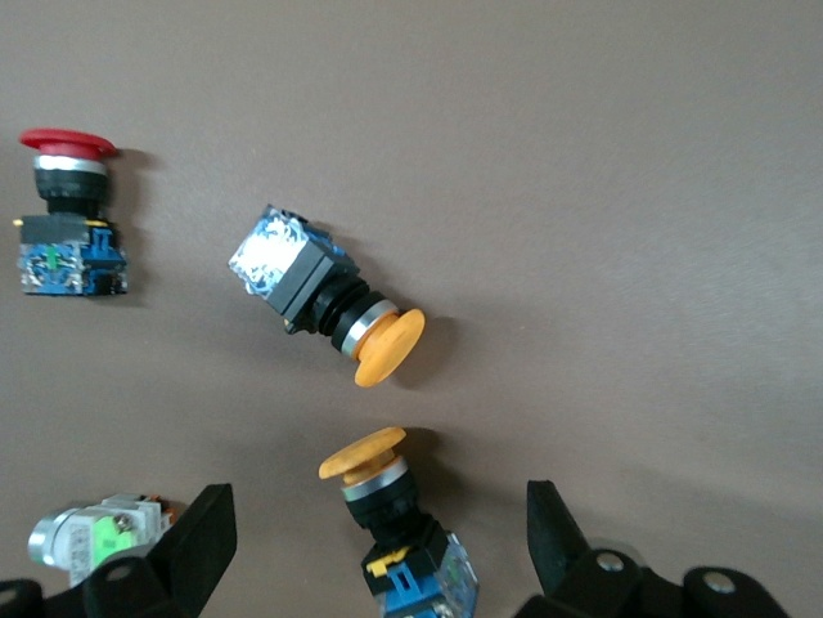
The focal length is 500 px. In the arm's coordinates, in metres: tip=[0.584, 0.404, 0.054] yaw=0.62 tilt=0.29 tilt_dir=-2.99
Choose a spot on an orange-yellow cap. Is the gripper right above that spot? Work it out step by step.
Orange-yellow cap: pixel (390, 340)
Where the gripper would land: (407, 465)
Offset right in the picture ≈ -0.002 m
Offset up in the picture ≈ 0.048 m
Picture right, in the arm's axes = (cos(yaw), sin(yaw)) = (cos(0.62), sin(0.62)) = (0.814, 0.581)
Picture up, in the arm's axes = (-sin(yaw), cos(yaw)) = (-0.581, 0.814)
Move = offset right * picture right + offset up * picture up = -0.002 * (0.814, 0.581) + 0.048 * (-0.581, 0.814) = (-0.030, 0.038) m
Goal = tip + move = (0.584, 0.404) + (-0.030, 0.038) = (0.554, 0.442) m
Length of the move = sqrt((-0.030)^2 + 0.038^2) = 0.048 m
Lined up (within 0.02 m)? 0.048 >= 0.02, so no
